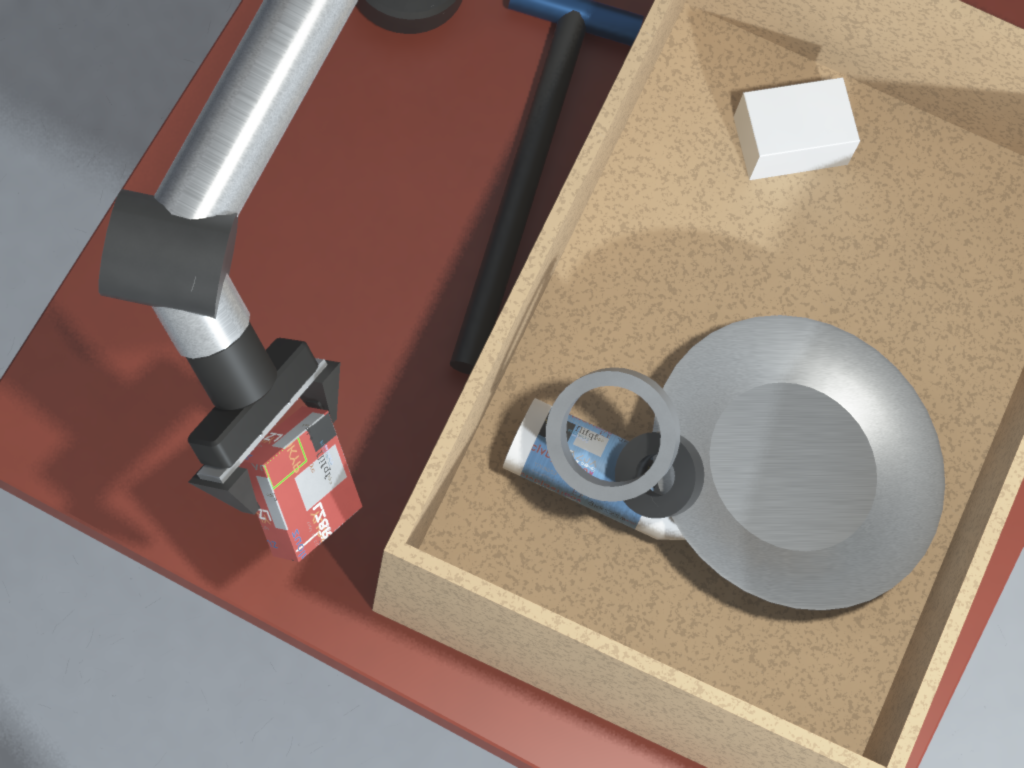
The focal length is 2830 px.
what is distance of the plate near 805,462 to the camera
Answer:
Around 2.21 m
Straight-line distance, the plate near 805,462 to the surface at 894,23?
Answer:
Around 0.36 m
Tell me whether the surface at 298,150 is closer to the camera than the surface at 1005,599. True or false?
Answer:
True
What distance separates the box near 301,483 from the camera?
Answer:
Around 2.04 m
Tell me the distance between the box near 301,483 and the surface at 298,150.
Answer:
Around 0.37 m
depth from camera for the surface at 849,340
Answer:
Around 2.25 m
